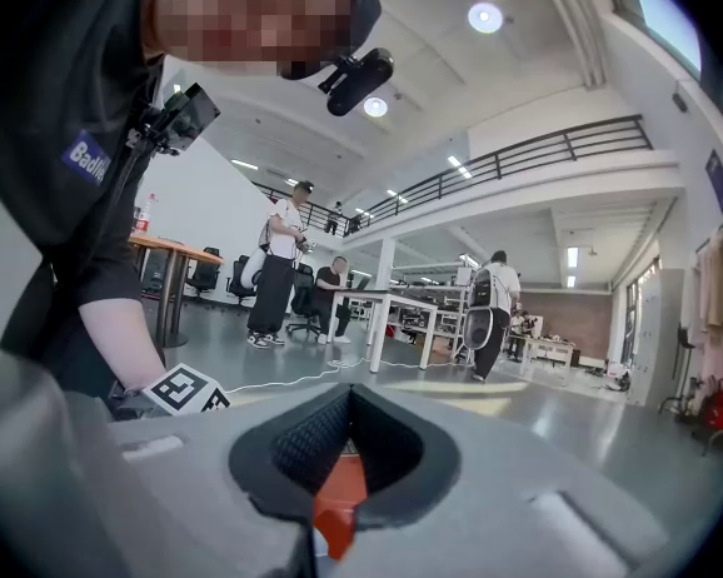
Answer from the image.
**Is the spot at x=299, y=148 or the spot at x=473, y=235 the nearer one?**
spot at x=473, y=235

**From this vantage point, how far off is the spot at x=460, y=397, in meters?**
1.19

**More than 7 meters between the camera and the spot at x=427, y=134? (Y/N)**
N

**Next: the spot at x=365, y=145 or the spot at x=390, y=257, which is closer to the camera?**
spot at x=390, y=257

